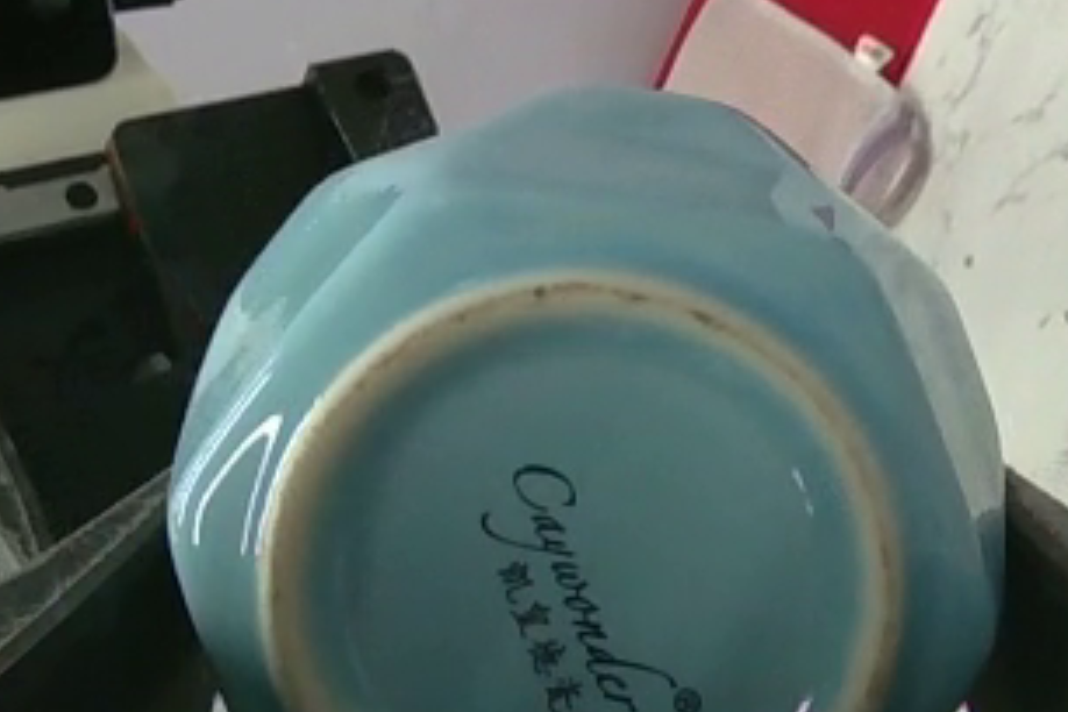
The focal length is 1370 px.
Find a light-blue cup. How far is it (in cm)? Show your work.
Location: (591, 497)
Opposite edges: (189, 410), (994, 629)
Span in the image = sqrt((994 - 189)^2 + (629 - 410)^2) = 834 px
True span ≈ 6.5 cm
Distance from the camera = focal length * true span / span in the image = 1370 * 6.5 / 834 = 10.7 cm
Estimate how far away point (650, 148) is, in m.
0.115
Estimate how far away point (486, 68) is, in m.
0.784
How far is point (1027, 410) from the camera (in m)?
0.459
